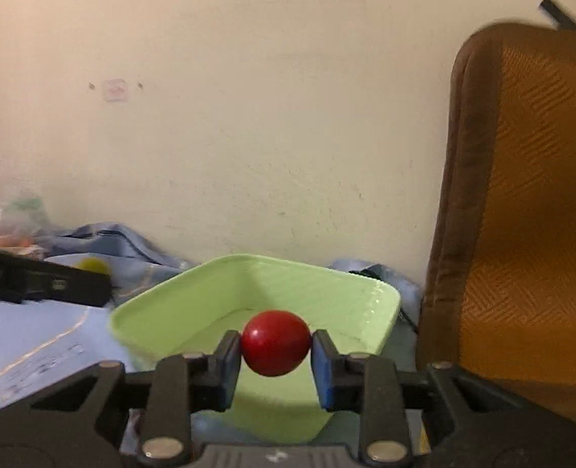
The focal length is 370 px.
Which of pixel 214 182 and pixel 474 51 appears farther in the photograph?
pixel 214 182

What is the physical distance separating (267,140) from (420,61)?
158mm

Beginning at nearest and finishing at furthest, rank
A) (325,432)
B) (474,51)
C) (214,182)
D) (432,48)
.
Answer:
(325,432) < (474,51) < (432,48) < (214,182)

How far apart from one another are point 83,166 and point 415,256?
1.335ft

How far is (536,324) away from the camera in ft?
0.936

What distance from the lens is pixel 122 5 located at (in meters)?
0.343

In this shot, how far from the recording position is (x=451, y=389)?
0.075 meters

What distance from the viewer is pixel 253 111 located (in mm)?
346

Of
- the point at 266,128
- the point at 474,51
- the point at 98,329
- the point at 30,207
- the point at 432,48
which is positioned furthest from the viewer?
the point at 30,207

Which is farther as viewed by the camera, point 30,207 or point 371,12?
point 30,207

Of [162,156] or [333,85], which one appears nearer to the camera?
[333,85]

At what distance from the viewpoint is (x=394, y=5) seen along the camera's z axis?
0.274 m

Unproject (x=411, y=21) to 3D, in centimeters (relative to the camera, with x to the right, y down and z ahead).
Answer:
(10.6, -18.1, 27.4)

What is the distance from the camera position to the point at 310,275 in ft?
1.112

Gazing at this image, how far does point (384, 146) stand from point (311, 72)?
0.302ft

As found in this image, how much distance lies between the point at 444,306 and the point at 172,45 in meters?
0.368

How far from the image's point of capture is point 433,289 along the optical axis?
0.329 metres

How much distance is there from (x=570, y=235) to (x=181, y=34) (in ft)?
1.355

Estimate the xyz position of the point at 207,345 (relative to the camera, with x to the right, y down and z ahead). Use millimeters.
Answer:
(-67, 93, 303)

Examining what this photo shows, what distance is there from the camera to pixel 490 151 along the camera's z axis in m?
0.268

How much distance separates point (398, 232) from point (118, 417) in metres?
0.308

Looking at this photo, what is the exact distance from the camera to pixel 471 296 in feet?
1.030

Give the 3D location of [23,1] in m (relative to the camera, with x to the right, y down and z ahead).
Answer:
(-0.378, -0.347, 0.374)
